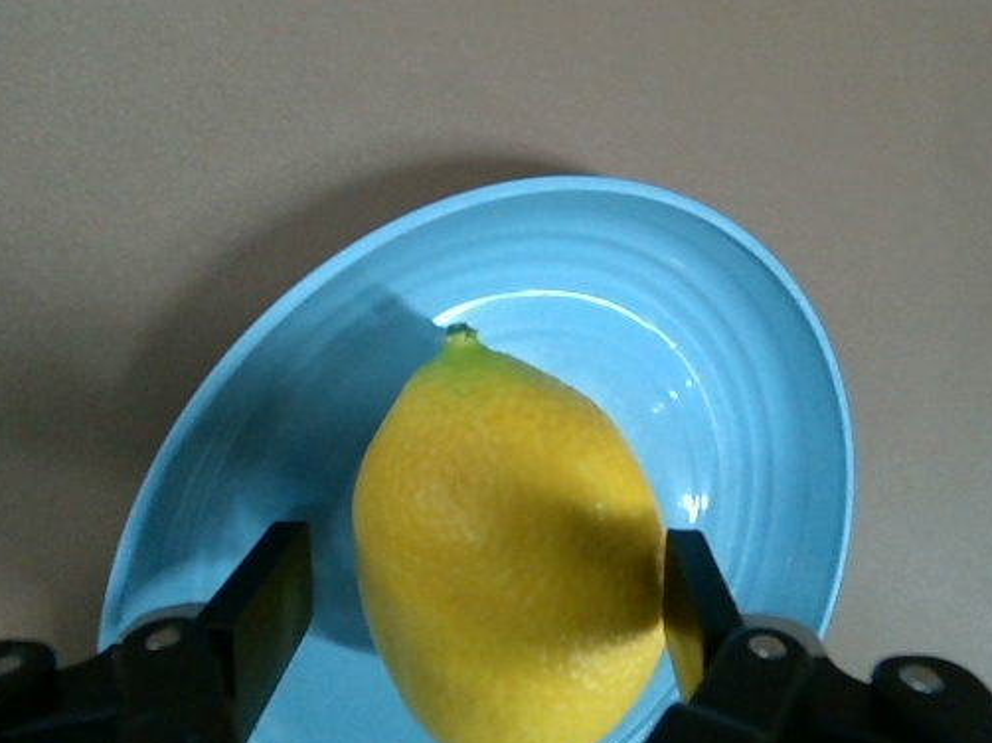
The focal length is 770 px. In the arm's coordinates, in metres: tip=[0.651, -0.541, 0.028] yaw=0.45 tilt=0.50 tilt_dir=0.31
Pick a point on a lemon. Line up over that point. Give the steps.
Lemon: pixel (508, 528)
Where the gripper would land: (485, 578)
Error right in the picture: about -0.004 m
Error up in the picture: about 0.022 m
Picture right, in the arm's axes = (cos(yaw), sin(yaw)) = (cos(0.45), sin(0.45)) = (0.900, 0.435)
Picture up, in the arm's axes = (-sin(yaw), cos(yaw)) = (-0.435, 0.900)
Move = error right * picture right + error up * picture up = -0.004 * (0.900, 0.435) + 0.022 * (-0.435, 0.900) = (-0.013, 0.018) m
Goal = tip + move = (0.651, -0.541) + (-0.013, 0.018) = (0.638, -0.523) m
Distance to move = sqrt((-0.013)^2 + 0.018^2) = 0.022 m
Lined up already (within 0.02 m)? 0.022 >= 0.02, so no
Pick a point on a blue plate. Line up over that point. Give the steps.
Blue plate: pixel (617, 285)
Where the gripper would land: (485, 578)
Error right in the picture: about 0.050 m
Error up in the picture: about 0.057 m
Picture right, in the arm's axes = (cos(yaw), sin(yaw)) = (cos(0.45), sin(0.45)) = (0.900, 0.435)
Picture up, in the arm's axes = (-sin(yaw), cos(yaw)) = (-0.435, 0.900)
Move = error right * picture right + error up * picture up = 0.050 * (0.900, 0.435) + 0.057 * (-0.435, 0.900) = (0.020, 0.073) m
Goal = tip + move = (0.651, -0.541) + (0.020, 0.073) = (0.671, -0.468) m
Distance to move = sqrt(0.020^2 + 0.073^2) = 0.076 m
Lined up already (within 0.02 m)? 0.076 >= 0.02, so no
